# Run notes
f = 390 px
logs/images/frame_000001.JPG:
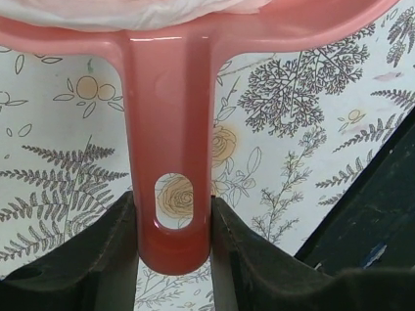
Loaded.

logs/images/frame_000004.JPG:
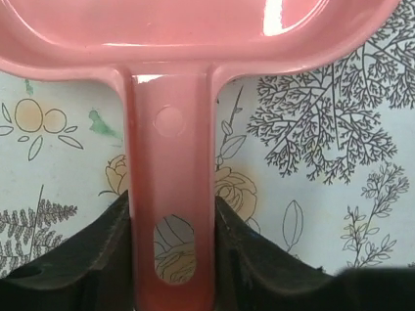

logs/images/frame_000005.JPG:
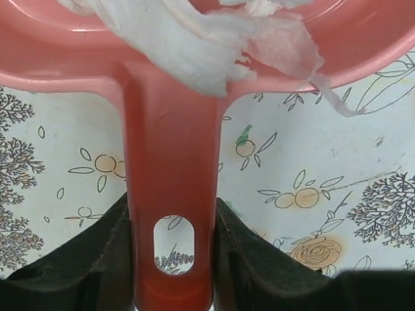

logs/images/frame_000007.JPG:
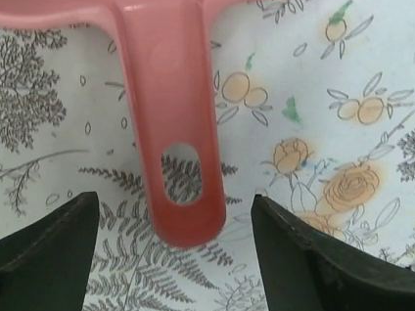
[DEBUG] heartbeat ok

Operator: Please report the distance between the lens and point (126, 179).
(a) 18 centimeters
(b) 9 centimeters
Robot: a
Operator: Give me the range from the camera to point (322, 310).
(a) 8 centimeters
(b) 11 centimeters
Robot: a
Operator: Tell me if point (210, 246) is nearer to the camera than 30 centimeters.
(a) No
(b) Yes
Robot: b
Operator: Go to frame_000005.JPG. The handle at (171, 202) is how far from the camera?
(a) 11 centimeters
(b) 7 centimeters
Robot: a
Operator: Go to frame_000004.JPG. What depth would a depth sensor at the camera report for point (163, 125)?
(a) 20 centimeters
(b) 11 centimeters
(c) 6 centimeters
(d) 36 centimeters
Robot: b
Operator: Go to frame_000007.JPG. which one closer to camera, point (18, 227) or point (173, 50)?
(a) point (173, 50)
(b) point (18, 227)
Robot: a
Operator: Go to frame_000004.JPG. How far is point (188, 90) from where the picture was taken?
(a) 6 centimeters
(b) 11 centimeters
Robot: b
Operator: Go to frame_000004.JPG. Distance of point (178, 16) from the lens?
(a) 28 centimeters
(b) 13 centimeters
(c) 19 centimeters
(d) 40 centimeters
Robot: b
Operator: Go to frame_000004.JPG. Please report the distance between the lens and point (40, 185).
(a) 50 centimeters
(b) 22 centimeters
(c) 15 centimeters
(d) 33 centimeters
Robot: c
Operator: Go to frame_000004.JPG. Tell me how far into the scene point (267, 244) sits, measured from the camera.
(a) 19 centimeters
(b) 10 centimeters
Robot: b
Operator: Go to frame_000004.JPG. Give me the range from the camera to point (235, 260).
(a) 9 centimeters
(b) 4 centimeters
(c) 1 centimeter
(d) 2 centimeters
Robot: a
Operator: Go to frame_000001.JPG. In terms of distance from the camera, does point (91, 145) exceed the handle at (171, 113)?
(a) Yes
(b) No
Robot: a
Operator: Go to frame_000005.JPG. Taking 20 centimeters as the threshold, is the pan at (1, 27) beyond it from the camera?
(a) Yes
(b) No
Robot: b
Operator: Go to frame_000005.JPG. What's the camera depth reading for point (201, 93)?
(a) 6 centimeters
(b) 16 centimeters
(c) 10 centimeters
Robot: c
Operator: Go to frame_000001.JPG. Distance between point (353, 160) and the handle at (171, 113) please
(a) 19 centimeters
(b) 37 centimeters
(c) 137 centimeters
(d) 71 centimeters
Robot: a
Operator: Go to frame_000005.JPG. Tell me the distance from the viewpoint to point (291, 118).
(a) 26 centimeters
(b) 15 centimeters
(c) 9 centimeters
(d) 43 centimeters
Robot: b
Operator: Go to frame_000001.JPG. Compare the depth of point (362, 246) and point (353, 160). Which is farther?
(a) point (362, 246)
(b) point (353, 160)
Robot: a
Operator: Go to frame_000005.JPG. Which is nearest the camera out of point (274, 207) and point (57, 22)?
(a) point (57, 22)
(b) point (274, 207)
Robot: a
